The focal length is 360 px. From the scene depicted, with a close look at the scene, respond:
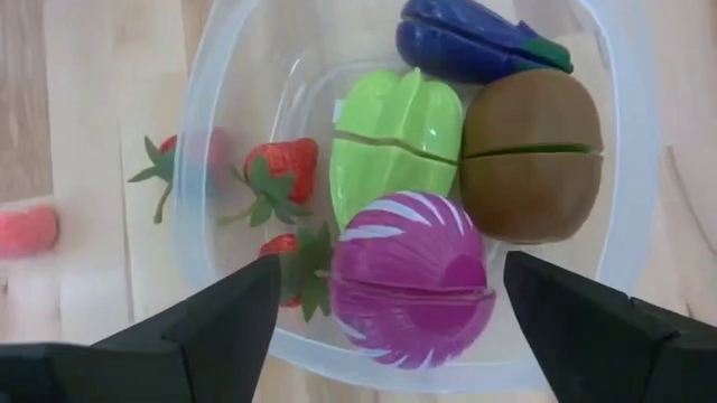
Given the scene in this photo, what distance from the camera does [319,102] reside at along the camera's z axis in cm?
18.5

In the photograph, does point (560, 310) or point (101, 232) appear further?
point (101, 232)

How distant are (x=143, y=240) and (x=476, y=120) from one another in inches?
6.95

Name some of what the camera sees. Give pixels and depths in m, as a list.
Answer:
- magenta cabbage [409,278]: 0.099 m
- brown kiwi [532,156]: 0.121 m
- dark purple eggplant [476,40]: 0.146 m

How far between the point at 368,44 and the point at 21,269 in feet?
0.74

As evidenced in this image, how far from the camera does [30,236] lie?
0.18m

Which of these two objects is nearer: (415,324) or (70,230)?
(415,324)

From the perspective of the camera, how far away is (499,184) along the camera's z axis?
4.93 inches

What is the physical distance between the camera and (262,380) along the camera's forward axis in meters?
0.18

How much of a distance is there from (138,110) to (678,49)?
10.86 inches

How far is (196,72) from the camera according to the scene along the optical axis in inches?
5.83

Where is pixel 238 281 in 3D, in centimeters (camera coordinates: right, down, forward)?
(-2.9, 1.8, 8.5)

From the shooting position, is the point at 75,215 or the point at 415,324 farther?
the point at 75,215

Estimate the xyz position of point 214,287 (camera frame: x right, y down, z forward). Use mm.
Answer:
(-33, 19, 81)

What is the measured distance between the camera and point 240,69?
0.20 meters

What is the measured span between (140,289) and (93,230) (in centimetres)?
4.4

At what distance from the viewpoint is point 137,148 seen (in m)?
0.20

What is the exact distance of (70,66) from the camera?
8.30 inches
